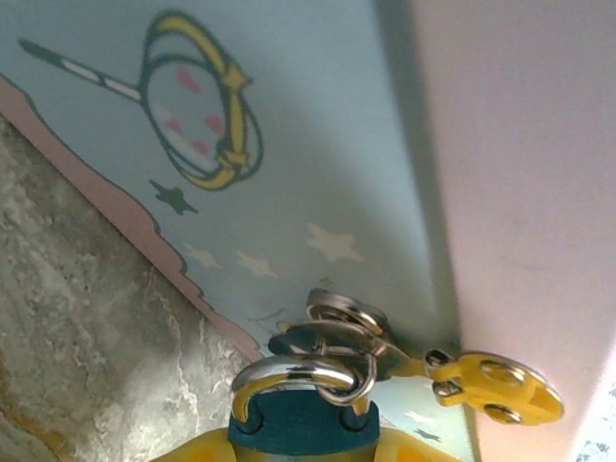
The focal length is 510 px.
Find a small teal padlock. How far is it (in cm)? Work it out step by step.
Position in the image: (304, 448)
Endpoints: (228, 428), (379, 428)
Apparent size = 379 - 228 = 151 px
Real size: about 2.6 cm
Depth = focal length * real size / apparent size = 510 * 2.6 / 151 = 8.8 cm
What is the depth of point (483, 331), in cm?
6.5
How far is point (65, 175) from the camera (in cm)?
7.6
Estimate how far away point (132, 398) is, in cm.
10.1
